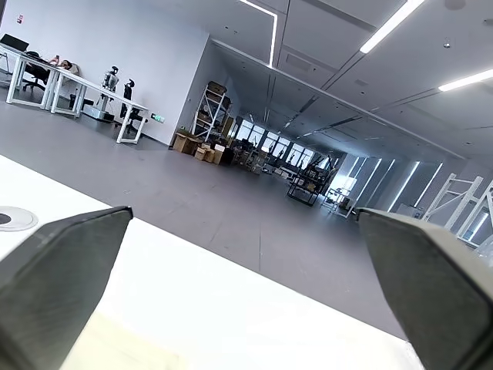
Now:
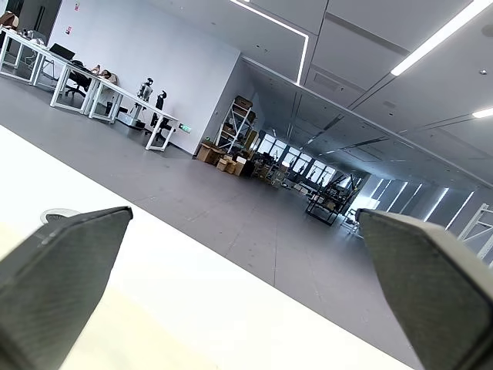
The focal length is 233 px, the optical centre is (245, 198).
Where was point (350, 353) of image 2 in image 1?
[326, 325]
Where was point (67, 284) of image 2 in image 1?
on the gripper
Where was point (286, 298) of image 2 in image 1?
[262, 279]
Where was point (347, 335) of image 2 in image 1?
[324, 308]
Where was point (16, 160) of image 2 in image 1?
out of view
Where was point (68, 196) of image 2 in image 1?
[16, 194]
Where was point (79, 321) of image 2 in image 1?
on the gripper
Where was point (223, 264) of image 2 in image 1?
[195, 251]
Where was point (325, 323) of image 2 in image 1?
[302, 299]
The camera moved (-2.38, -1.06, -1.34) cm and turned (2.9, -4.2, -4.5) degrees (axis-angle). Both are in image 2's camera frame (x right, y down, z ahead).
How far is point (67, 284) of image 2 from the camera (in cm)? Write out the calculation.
Match in image 1: it moves with the camera, so can't triangulate
Depth by eye ≈ 6.1 cm
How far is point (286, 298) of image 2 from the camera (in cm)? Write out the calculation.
Match in image 1: (262, 279)
Lens distortion: small
Corrected for the turn = (262, 279) rotated by (-2.9, 4.2, 4.5) degrees = (273, 295)
Parallax in x = 273 − 286 = -13 px
Pixels from centre = 273 − 245 = 28 px
Depth = (focal length × move right − pixels from centre × move ahead) / parallax = (233 × (-2.38) − 28 × (-1.34)) / (-13) = (-554.54 − (-37.52)) / (-13) = -517.02 / (-13) = 39.8 cm
